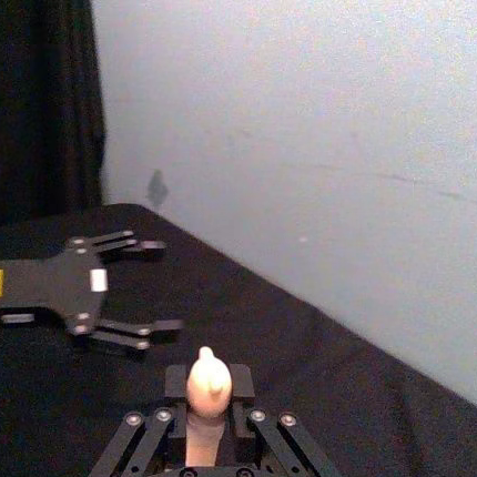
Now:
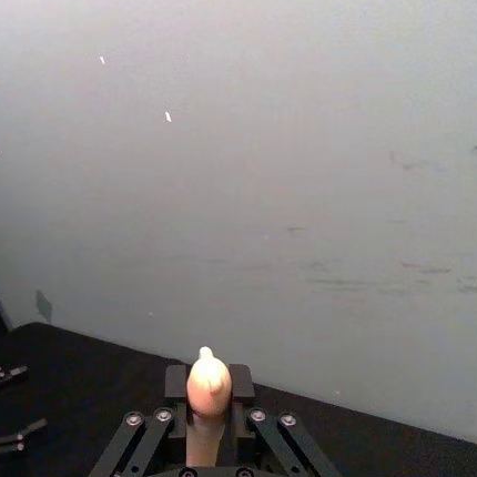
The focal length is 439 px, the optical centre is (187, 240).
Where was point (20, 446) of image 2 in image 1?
[142, 344]
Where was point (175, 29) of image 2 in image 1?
out of view
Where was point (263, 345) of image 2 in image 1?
[470, 335]
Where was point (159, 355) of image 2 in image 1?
[287, 292]
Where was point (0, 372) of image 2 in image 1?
[130, 238]
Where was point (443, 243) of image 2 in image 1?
out of view
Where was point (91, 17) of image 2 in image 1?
out of view
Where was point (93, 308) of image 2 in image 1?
[221, 210]
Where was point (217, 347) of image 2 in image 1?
[386, 312]
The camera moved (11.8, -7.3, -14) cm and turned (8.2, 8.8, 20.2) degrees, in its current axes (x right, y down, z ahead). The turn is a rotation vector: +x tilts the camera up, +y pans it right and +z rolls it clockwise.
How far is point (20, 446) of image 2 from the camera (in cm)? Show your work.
Match in image 1: (142, 344)
Lens distortion: small
With the camera's turn undone = (142, 344) rotated by (-8.2, -8.8, -20.2) degrees = (123, 437)
Disparity in x = 123 − 20 = 103 px
Pixels from centre = 123 − 187 = -64 px
Depth = (focal length × move right − pixels from centre × move ahead) ÷ disparity = (439 × 11.8 − (-64) × (-14)) ÷ 103 = (5180.2 − 896) ÷ 103 = 4284.2 ÷ 103 = 41.6 cm
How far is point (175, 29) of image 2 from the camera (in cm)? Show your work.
Match in image 1: out of view, so can't triangulate
Depth by eye ≈ 44.5 cm
